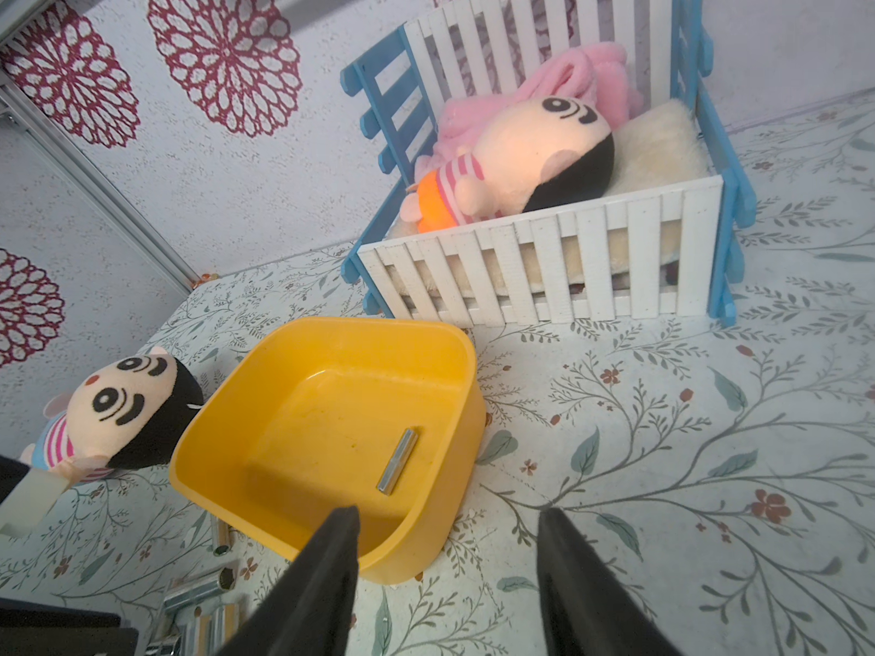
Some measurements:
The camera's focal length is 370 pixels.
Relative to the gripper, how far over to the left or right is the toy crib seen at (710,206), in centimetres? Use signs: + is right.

15.9

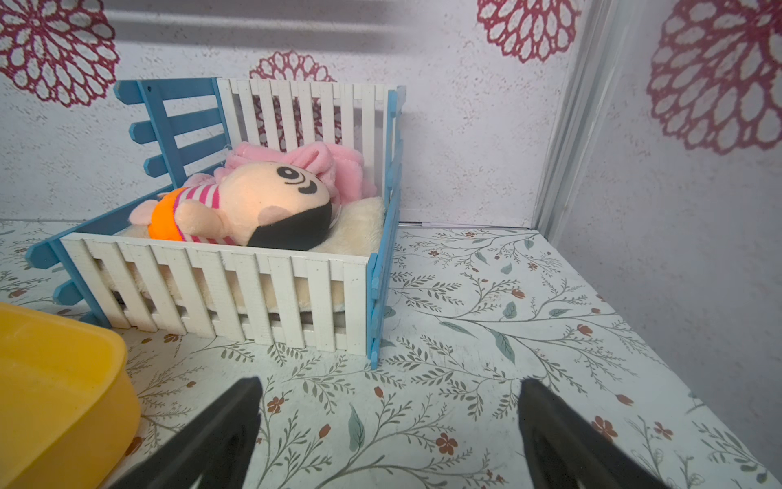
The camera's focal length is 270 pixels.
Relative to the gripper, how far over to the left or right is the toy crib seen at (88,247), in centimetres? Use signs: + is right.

-27.0

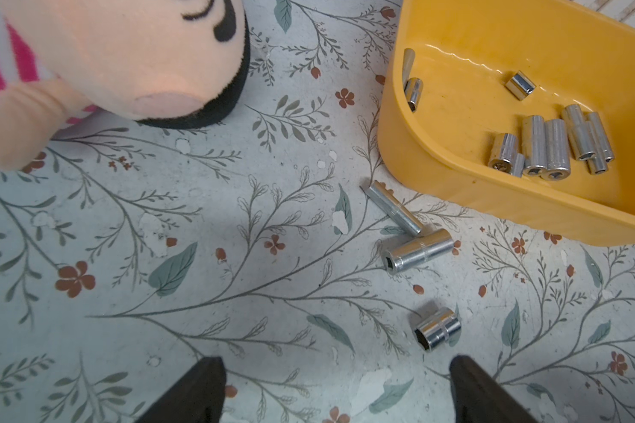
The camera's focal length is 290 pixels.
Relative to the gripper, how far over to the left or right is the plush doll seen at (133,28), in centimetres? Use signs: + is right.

-8.5

